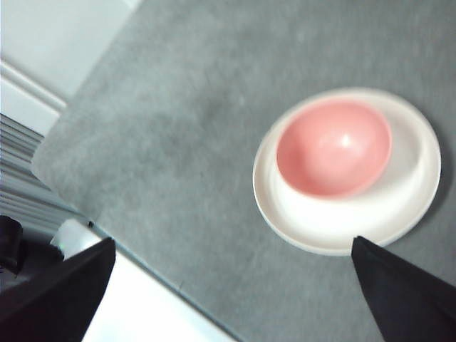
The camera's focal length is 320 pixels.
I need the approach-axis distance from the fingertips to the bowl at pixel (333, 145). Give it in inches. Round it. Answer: 11in.
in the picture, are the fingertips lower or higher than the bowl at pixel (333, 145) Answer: Lower.
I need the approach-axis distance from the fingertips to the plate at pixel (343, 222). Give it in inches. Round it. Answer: 8in.
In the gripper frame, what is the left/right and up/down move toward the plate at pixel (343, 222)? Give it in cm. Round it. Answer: Right by 12cm / down by 11cm.
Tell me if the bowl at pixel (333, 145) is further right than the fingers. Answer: Yep.
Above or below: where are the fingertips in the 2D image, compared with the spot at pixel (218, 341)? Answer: Above.
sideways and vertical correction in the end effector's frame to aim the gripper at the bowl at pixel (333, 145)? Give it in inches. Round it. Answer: Right by 5in / down by 2in.
